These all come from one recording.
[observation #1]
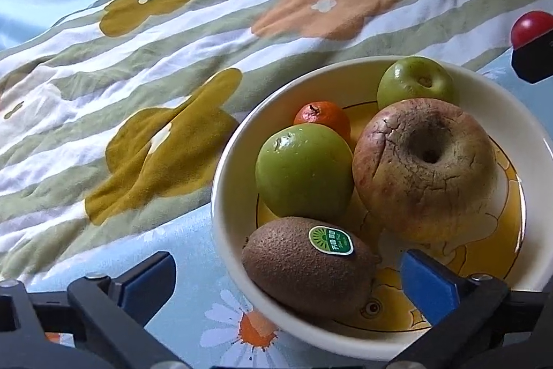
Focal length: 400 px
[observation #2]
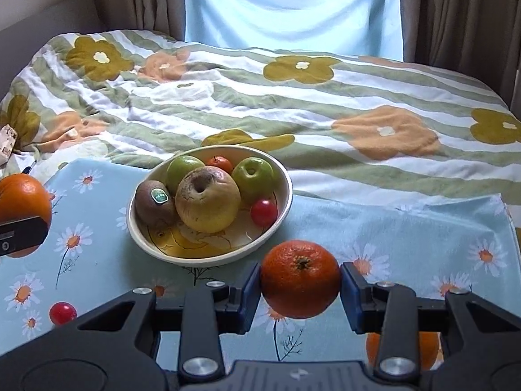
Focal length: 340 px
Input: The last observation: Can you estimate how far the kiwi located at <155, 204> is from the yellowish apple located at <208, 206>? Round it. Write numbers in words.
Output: Three inches.
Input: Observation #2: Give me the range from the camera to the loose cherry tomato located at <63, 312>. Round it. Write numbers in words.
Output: Ten inches.
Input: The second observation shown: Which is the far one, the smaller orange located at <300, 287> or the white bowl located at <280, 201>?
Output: The white bowl.
